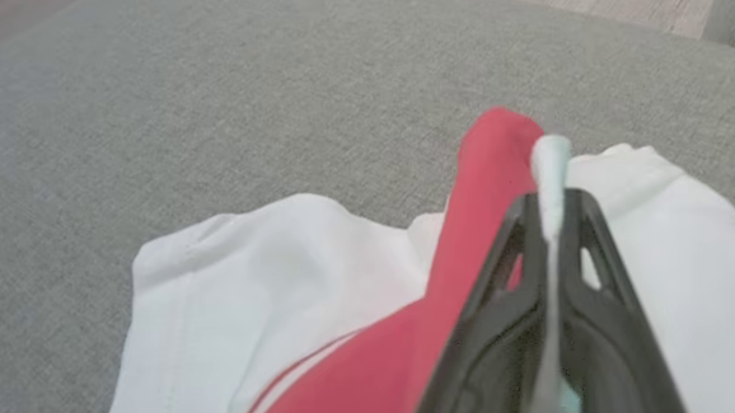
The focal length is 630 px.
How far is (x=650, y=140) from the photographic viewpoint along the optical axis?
0.623 ft

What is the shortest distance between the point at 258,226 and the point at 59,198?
98 mm

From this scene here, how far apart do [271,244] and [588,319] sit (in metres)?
0.135

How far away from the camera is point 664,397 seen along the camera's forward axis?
60 millimetres

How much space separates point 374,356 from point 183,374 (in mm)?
83

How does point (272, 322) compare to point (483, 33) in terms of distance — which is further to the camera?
point (483, 33)

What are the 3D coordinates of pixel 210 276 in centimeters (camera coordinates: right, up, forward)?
(-4.4, -2.0, 20.6)

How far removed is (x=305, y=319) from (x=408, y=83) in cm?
11.6

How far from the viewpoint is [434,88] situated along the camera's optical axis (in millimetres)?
245

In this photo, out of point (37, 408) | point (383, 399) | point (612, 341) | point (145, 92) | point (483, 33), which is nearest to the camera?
point (612, 341)

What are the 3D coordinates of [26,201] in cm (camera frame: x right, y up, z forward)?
(-12.2, 0.3, 27.2)

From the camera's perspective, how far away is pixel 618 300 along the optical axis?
0.248ft

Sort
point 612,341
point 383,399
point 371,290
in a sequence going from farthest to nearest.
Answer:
point 371,290
point 383,399
point 612,341

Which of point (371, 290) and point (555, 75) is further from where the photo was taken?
point (555, 75)

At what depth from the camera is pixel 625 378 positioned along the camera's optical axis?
63 millimetres

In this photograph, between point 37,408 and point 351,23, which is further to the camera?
point 351,23

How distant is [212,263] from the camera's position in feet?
0.689

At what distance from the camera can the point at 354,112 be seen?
24.7 cm

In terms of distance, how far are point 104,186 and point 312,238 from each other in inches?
4.25

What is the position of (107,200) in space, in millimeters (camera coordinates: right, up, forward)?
(-89, 3, 254)

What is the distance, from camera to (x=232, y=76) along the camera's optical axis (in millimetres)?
292

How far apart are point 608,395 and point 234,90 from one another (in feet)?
0.798

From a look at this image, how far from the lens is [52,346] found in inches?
8.41
